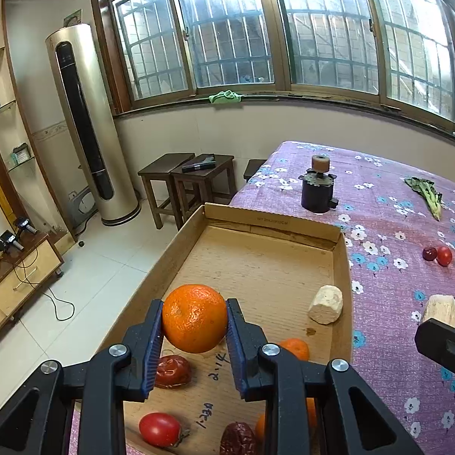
1. To push the red tomato at pixel [159, 428] off the nearer of the photo's left and right edges, which side of it do I poke, left or right?
right
2. Is more or less of the red tomato at pixel [159, 428] found on the photo's left half than on its right half?
more
